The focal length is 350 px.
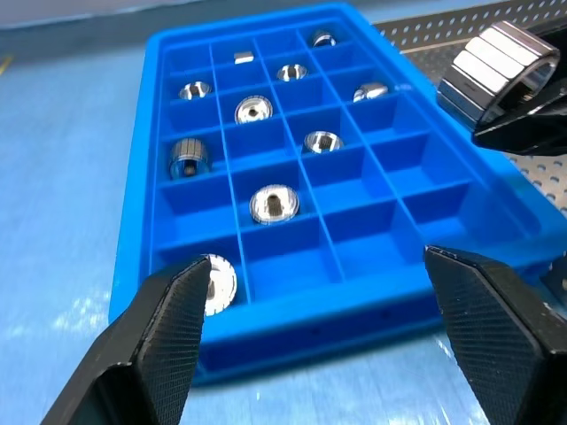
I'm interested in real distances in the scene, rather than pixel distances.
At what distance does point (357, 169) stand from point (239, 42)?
19.7cm

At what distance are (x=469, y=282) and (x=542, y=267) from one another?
11.6 cm

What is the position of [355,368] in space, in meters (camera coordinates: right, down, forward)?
(0.037, 0.080, 0.181)

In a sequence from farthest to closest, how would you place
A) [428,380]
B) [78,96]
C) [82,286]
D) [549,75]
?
[78,96]
[82,286]
[428,380]
[549,75]

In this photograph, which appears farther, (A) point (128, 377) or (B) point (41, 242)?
(B) point (41, 242)

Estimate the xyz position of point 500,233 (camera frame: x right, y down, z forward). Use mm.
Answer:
(122, 10, 196)

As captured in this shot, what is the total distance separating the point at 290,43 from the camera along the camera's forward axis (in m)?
0.366

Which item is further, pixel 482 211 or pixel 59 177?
pixel 59 177

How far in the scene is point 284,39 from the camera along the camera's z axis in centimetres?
36.3

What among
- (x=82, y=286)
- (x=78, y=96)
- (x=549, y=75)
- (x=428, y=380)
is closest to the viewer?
(x=549, y=75)

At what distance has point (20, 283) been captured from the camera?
23.3 cm

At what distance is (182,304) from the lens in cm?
8.1

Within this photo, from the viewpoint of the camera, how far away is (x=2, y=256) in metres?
0.250

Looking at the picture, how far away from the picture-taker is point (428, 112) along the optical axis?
244 millimetres

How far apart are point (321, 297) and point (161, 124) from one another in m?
0.193

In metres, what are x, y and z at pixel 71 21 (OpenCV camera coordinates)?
(-0.321, -0.292, 0.519)

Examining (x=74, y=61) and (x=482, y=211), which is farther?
(x=74, y=61)

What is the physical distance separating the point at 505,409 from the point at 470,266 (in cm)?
3.0

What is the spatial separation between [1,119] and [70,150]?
11.5cm

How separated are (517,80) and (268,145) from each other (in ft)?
0.618

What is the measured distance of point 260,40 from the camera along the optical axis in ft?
1.166

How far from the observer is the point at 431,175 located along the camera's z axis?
0.254 metres

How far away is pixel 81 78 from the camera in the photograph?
1.346 feet
